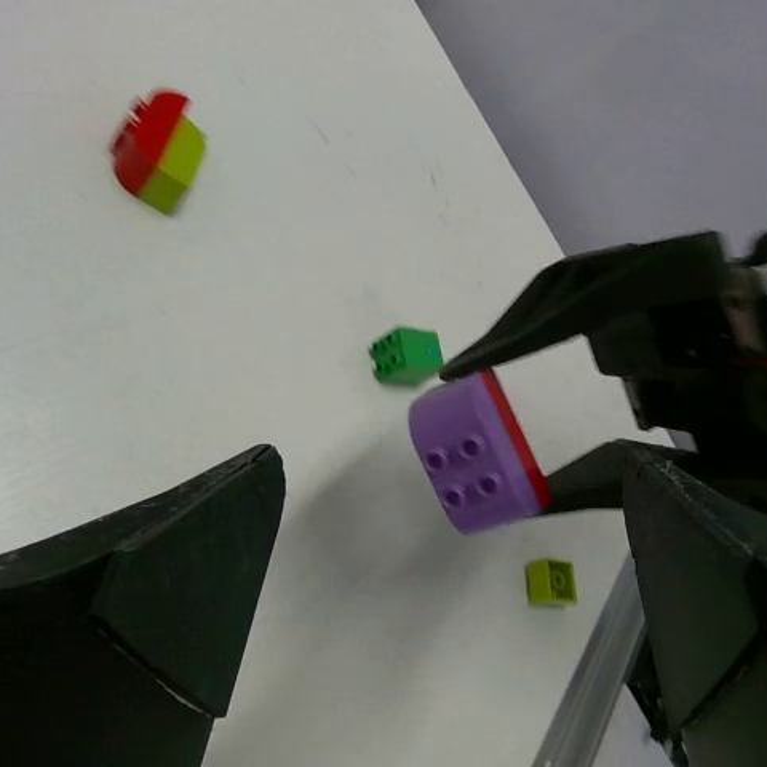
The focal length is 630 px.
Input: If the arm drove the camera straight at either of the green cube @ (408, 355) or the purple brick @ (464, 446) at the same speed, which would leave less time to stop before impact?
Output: The purple brick.
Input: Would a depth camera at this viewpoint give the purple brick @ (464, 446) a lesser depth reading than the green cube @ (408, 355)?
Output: Yes.
